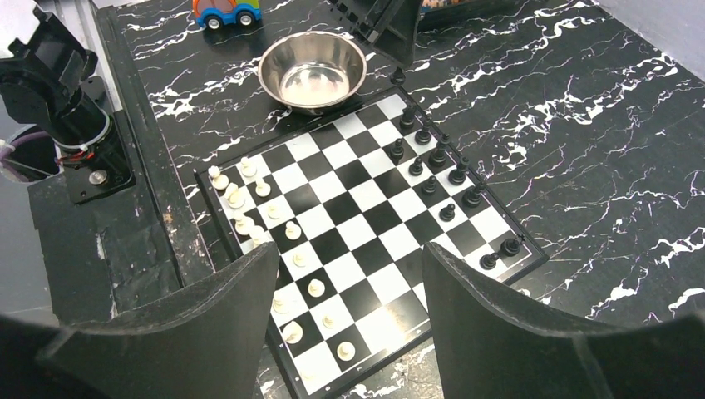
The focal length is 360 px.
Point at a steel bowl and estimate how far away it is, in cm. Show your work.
Pixel: (312, 68)
Edge pixels: (281, 101), (344, 38)
Span in pixels = √((344 - 281)² + (101 - 38)²) = 89 px
Actual span ≈ 12.3 cm
Depth = focal length × actual span / span in pixels = 360 × 12.3 / 89 = 49.8 cm
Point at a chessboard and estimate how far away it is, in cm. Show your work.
Pixel: (358, 189)
Edge pixels: (324, 118), (424, 338)
Span in pixels = √((424 - 324)² + (338 - 118)²) = 242 px
Actual span ≈ 27.6 cm
Depth = focal length × actual span / span in pixels = 360 × 27.6 / 242 = 41.1 cm
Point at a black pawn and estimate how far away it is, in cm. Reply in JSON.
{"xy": [456, 176], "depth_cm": 40.3}
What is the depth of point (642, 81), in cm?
50.9
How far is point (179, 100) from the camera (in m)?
0.486
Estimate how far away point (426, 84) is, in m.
0.501
